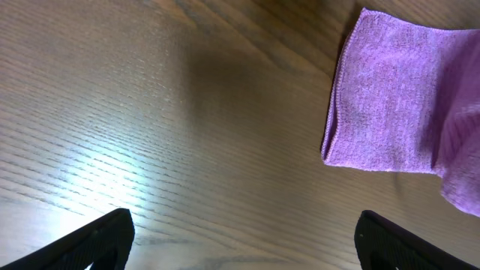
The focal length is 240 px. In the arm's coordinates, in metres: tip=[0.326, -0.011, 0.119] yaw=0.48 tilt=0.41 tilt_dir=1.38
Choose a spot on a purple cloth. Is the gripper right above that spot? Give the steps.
Purple cloth: pixel (403, 119)
Going straight down, the gripper lands at: (202, 154)
Offset right in the image ≈ 0.216 m
Offset up in the image ≈ 0.030 m
Image right, in the arm's axes = (cos(yaw), sin(yaw)) = (cos(0.48), sin(0.48)) = (0.887, 0.462)
Image up, in the arm's axes = (-sin(yaw), cos(yaw)) = (-0.462, 0.887)
Move = offset right × image right + offset up × image up = 0.216 × (0.887, 0.462) + 0.030 × (-0.462, 0.887) = (0.178, 0.126) m
New position = tip + move = (0.326, -0.011) + (0.178, 0.126) = (0.504, 0.115) m
Length of the move = √(0.178² + 0.126²) = 0.218 m
Lined up (within 0.02 m)? 0.218 ≥ 0.02, so no
